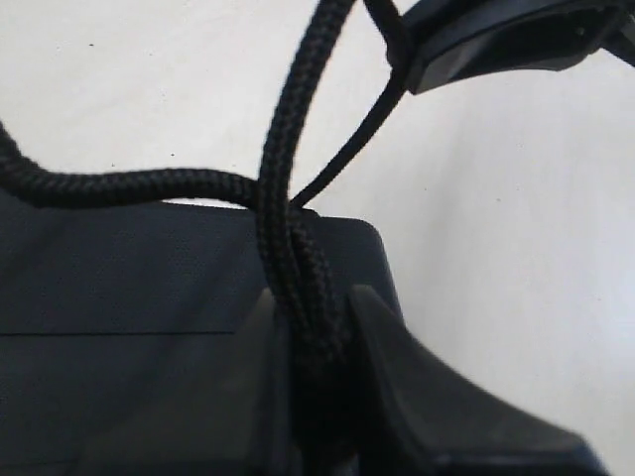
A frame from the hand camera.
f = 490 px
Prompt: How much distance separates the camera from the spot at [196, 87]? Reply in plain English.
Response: Seen from the camera, the spot at [196, 87] lies at a depth of 34 centimetres.

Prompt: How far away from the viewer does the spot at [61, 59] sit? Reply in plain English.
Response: The depth of the spot at [61, 59] is 31 centimetres.

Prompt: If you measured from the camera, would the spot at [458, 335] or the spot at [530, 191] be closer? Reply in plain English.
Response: Between the spot at [458, 335] and the spot at [530, 191], the one closer to the camera is the spot at [458, 335].

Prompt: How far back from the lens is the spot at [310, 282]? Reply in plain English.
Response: The camera depth at the spot at [310, 282] is 11 centimetres.

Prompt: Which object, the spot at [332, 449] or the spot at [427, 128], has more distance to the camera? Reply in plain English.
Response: For the spot at [332, 449] versus the spot at [427, 128], the deeper object is the spot at [427, 128].

